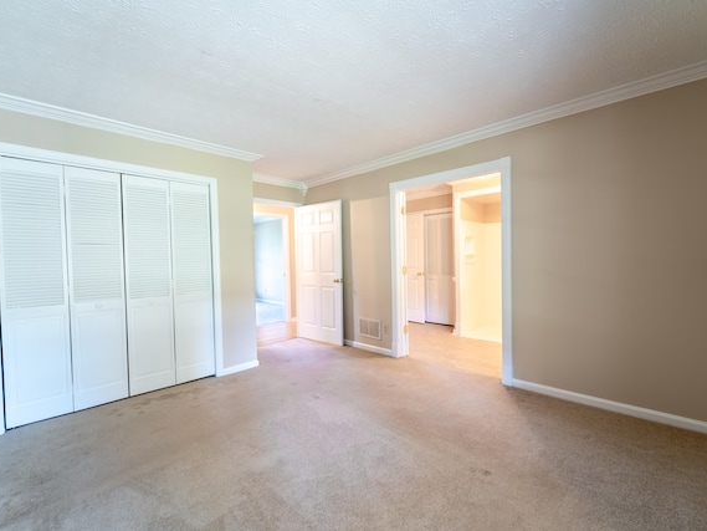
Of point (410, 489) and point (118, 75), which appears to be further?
point (118, 75)

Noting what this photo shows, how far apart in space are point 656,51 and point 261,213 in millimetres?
5757

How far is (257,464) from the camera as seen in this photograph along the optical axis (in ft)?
7.13

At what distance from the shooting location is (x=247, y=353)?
4.10 meters

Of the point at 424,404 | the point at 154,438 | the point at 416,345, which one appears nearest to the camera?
the point at 154,438

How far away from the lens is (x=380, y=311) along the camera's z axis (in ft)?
15.1

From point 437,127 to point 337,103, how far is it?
1096mm

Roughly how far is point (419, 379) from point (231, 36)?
10.7 ft

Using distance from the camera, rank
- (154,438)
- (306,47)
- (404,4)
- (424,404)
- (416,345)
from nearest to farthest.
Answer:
1. (404,4)
2. (306,47)
3. (154,438)
4. (424,404)
5. (416,345)

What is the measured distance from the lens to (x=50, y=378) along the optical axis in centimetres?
288

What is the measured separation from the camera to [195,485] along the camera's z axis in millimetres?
1994

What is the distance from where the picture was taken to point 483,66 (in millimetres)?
2271

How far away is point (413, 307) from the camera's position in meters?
6.97

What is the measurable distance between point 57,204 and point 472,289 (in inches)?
217

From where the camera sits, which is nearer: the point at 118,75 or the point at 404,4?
the point at 404,4

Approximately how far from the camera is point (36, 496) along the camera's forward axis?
194 cm

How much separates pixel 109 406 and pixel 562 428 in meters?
3.74

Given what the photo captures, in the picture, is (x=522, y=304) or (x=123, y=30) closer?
(x=123, y=30)

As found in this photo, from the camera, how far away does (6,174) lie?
269cm

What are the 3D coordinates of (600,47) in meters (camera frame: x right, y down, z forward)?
(1.51, -1.33, 2.09)

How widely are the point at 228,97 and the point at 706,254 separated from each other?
3.62 meters

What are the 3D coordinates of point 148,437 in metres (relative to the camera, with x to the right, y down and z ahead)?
(-1.50, 1.26, 2.56)

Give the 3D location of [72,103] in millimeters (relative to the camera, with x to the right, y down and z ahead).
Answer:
(-2181, -1256, 2730)
